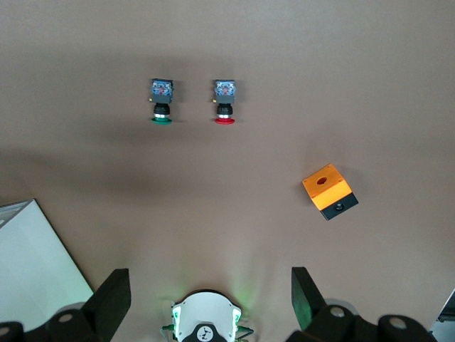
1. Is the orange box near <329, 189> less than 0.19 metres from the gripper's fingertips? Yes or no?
no
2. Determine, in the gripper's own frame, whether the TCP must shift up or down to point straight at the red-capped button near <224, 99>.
up
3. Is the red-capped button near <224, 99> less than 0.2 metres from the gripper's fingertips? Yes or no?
no
